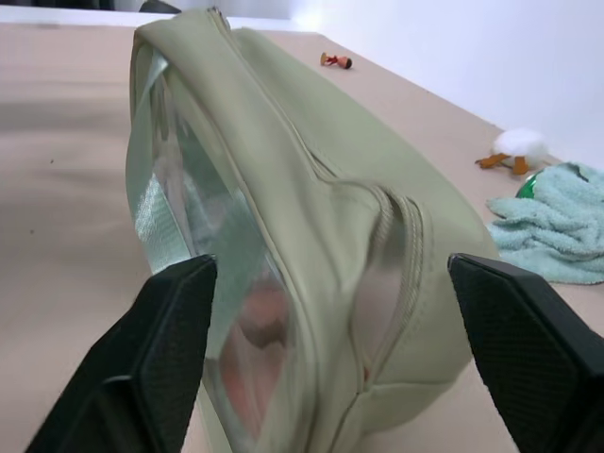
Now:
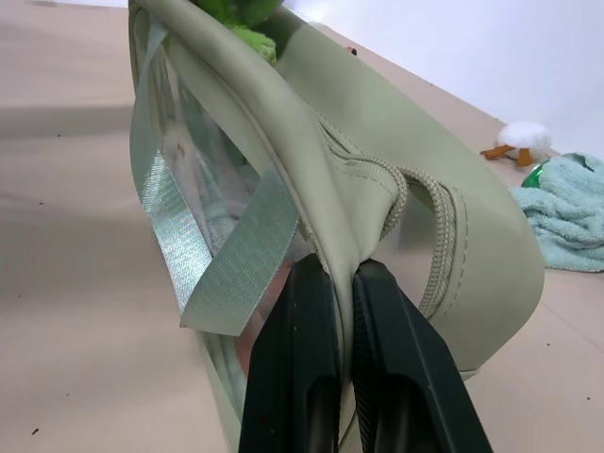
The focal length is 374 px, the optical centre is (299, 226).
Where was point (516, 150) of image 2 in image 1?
[512, 158]
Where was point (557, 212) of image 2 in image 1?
[550, 224]
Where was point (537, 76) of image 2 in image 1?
[532, 83]
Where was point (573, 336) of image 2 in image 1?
hidden
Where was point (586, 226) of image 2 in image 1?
[579, 239]
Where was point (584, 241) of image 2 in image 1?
[578, 253]
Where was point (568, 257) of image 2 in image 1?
[562, 269]
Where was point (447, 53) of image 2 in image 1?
[442, 60]
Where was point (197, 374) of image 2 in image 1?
hidden
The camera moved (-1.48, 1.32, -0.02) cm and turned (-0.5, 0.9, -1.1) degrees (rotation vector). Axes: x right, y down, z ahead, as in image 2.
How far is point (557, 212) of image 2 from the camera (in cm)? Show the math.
In image 1: (550, 224)
Lens distortion: small
Corrected for the turn = (550, 224) rotated by (0.5, -0.9, 1.1) degrees = (542, 225)
Shift in x = 542 - 557 = -15 px
Pixels from centre = 542 - 299 = 243 px
Depth = (focal length * move right - pixels from centre * move ahead) / shift = (374 * (-1.48) - 243 * (-0.02)) / (-15) = (-553.52 - (-4.86)) / (-15) = -548.66 / (-15) = 36.6 cm
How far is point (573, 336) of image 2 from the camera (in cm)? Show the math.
In image 1: hidden, so can't triangulate
Depth by eye ~ 28.6 cm
